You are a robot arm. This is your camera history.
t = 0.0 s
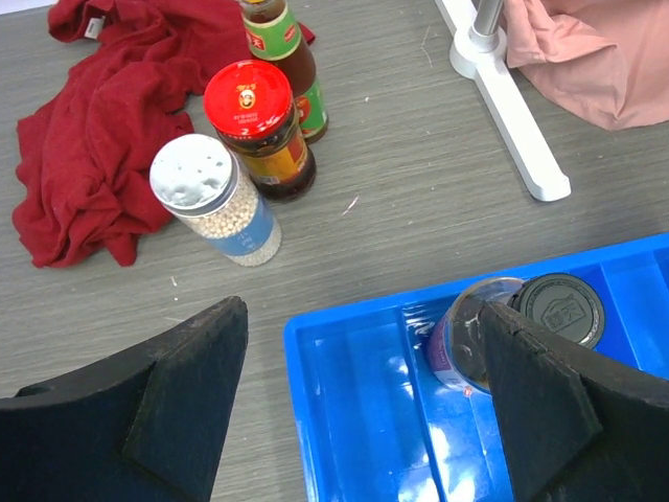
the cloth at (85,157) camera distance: 43.4 centimetres.
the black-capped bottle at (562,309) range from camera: 15.5 centimetres.
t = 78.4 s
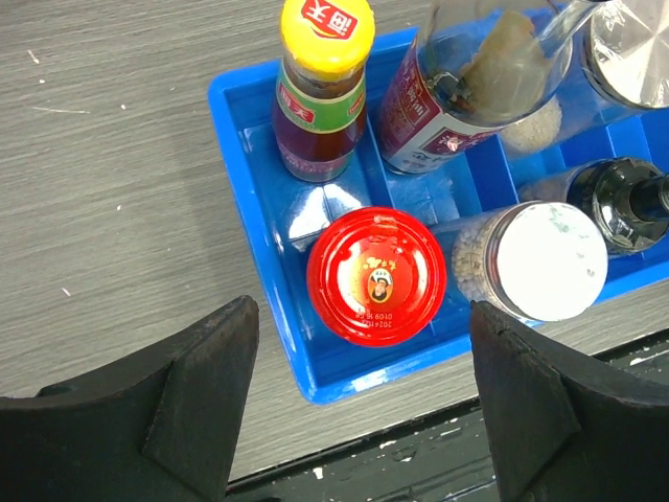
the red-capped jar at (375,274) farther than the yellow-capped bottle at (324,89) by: 3.1 centimetres.
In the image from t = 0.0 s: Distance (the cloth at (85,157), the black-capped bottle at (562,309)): 43.2 centimetres.
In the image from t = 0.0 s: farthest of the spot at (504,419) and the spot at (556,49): The spot at (556,49).
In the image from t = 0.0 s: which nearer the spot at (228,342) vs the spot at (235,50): The spot at (228,342).
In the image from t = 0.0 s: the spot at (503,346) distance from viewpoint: 12.0 centimetres.
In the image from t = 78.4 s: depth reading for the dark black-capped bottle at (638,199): 23.1 centimetres.
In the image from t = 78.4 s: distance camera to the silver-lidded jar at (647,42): 20.2 centimetres.
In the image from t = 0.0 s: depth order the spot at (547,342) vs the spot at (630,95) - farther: The spot at (630,95).
